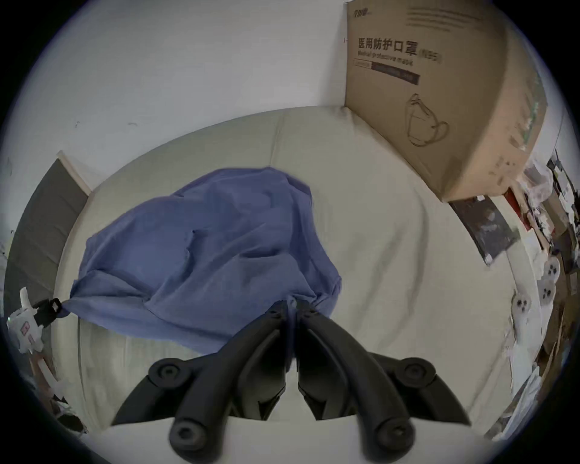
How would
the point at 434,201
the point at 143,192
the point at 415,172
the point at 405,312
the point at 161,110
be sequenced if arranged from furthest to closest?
the point at 161,110, the point at 143,192, the point at 415,172, the point at 434,201, the point at 405,312

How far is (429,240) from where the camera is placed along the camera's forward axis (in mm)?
225

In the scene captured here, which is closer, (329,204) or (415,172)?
(329,204)

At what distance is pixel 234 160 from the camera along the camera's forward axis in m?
0.376

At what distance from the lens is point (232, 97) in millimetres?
501

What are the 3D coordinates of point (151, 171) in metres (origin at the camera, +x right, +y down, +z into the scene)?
(-0.460, -0.204, 0.427)

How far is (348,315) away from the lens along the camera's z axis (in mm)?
184

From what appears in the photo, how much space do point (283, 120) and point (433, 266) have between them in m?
0.560

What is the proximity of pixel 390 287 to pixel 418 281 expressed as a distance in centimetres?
5.0

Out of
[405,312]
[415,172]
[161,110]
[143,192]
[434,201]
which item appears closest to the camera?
[405,312]

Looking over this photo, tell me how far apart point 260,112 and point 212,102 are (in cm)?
20.1

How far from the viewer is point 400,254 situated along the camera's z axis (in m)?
0.218

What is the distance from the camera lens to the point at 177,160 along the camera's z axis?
428mm

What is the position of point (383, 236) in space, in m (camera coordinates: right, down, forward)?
(0.143, 0.006, 0.237)

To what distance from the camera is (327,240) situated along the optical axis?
24.2 cm

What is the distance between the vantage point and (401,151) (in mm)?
364

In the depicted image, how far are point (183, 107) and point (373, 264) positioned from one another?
80.1 centimetres

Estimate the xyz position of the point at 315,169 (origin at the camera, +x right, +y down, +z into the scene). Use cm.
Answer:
(5.3, -12.8, 33.1)

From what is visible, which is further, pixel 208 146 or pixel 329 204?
pixel 208 146

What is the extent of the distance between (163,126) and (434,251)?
3.120 feet

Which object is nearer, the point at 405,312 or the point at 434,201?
the point at 405,312

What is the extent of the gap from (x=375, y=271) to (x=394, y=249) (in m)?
0.049

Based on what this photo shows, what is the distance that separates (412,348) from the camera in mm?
147
